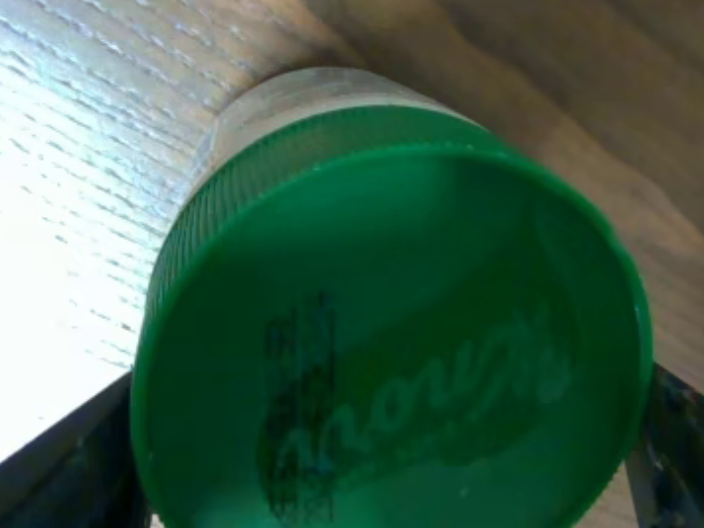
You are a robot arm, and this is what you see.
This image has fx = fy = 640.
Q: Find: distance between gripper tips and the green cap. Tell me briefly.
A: The gap is 1.9cm.
